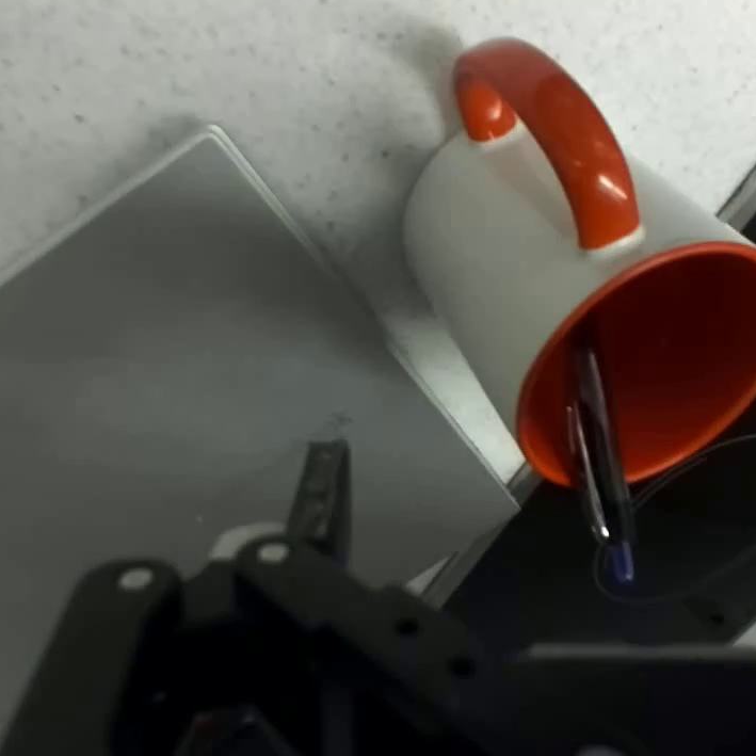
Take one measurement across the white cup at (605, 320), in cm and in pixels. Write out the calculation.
True size ≈ 12.4 cm
Endpoints: (430, 162), (725, 427)
Apparent size = √((725 − 430)² + (427 − 162)²) = 397 px
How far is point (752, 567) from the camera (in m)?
0.52
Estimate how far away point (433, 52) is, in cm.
23.8
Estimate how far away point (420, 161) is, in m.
0.26
